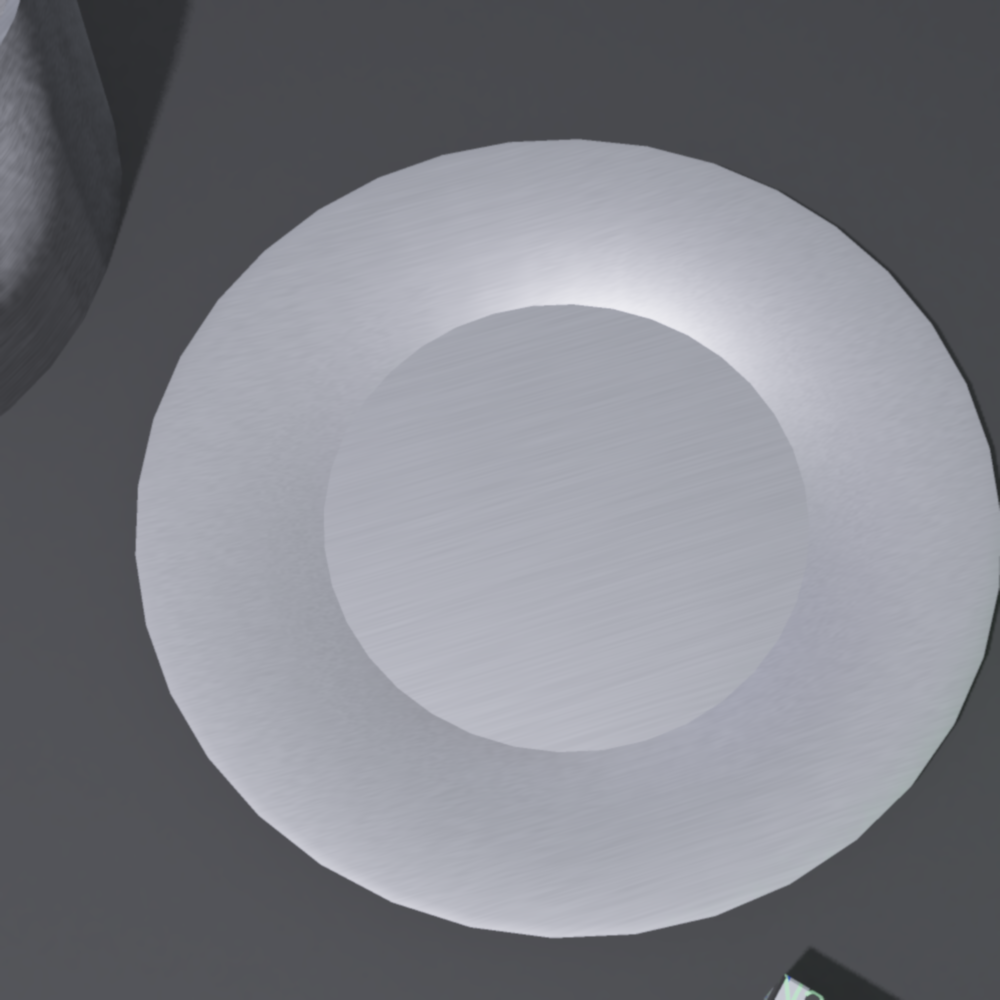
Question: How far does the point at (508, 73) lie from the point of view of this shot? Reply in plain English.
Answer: 55.3 cm, roughly.

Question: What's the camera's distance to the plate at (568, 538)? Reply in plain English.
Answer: Around 48.8 cm.

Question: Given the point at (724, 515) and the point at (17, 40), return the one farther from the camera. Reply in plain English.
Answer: My answer is the point at (724, 515).

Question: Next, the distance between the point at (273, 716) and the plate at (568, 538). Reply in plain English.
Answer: The distance is about 9.1 cm.

